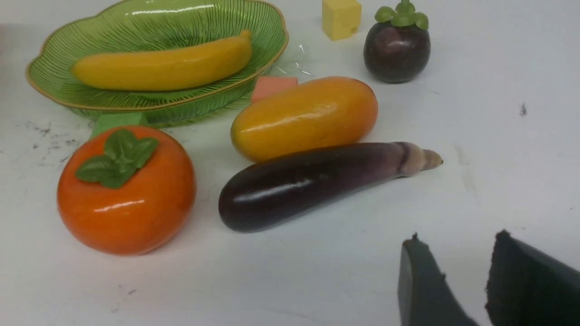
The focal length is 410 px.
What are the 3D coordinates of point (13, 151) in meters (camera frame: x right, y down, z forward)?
(-0.245, -0.016, 0.355)

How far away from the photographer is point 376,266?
25.2 cm

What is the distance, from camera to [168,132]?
14.29 inches

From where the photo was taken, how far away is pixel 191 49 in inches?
15.01

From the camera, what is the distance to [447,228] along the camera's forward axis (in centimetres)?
27.0

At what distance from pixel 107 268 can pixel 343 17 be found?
350 mm

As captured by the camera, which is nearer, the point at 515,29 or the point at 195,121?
the point at 195,121

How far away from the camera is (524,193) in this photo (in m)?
0.289

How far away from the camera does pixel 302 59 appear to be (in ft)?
1.473

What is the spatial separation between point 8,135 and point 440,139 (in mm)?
381

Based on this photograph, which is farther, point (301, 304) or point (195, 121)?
point (195, 121)

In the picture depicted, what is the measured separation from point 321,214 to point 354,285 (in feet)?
0.193

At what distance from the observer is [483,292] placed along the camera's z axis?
23.5 centimetres

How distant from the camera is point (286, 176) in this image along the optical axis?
10.34 inches

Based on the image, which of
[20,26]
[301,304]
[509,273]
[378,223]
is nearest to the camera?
[509,273]

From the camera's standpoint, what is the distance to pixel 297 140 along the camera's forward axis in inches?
11.22

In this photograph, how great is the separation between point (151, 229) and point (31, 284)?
9.1 cm

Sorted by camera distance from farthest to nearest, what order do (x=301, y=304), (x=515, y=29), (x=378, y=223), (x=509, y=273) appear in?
(x=515, y=29) > (x=378, y=223) > (x=301, y=304) > (x=509, y=273)

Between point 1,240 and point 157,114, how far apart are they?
0.141m

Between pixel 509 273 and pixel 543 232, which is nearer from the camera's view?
pixel 509 273

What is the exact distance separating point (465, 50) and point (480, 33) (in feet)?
0.157

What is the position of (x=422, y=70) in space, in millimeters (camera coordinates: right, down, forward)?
(126, -101, 417)

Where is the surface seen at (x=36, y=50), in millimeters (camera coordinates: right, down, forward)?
(-317, -145, 498)
